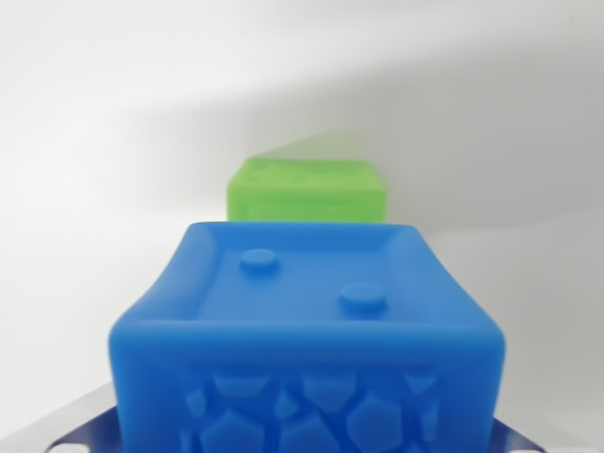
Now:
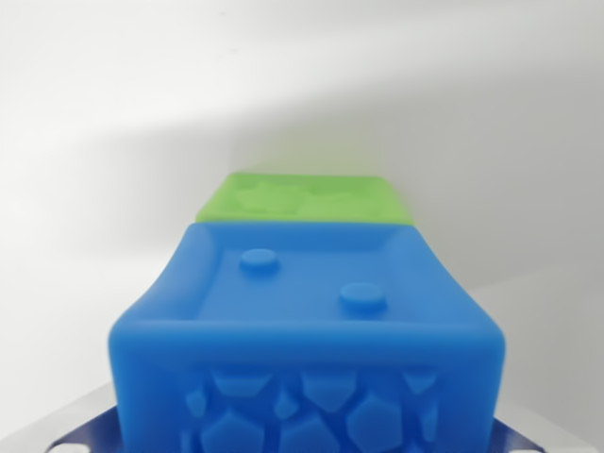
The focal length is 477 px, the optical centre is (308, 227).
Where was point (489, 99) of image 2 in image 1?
[450, 100]
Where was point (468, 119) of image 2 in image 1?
[434, 115]
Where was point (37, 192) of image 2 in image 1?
[93, 172]
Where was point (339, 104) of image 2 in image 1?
[333, 103]
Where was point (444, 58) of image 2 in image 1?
[415, 68]
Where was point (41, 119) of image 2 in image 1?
[99, 114]
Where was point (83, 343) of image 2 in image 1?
[126, 297]
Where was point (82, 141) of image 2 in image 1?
[130, 132]
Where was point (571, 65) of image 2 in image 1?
[514, 73]
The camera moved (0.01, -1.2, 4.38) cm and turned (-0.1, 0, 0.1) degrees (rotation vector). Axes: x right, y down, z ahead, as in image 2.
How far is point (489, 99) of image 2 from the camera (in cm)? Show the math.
Match in image 1: (450, 100)
Lens distortion: small
With the camera's turn undone = (450, 100) rotated by (0.1, 0, -0.1) degrees = (450, 99)
Shift in x = 450 − 489 = -39 px
Pixels from centre = 450 − 308 = 142 px
Depth = (focal length × move right − pixels from centre × move ahead) ÷ shift = (477 × 0.01 − 142 × 4.38) ÷ (-39) = (4.77 − 621.96) ÷ (-39) = -617.19 ÷ (-39) = 15.8 cm
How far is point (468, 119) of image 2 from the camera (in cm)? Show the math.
Match in image 1: (434, 115)
Lens distortion: small
With the camera's turn undone = (434, 115) rotated by (0.1, 0, -0.1) degrees = (434, 114)
Shift in x = 434 − 468 = -34 px
Pixels from centre = 434 − 308 = 126 px
Depth = (focal length × move right − pixels from centre × move ahead) ÷ shift = (477 × 0.01 − 126 × 4.38) ÷ (-34) = (4.77 − 551.88) ÷ (-34) = -547.11 ÷ (-34) = 16.1 cm
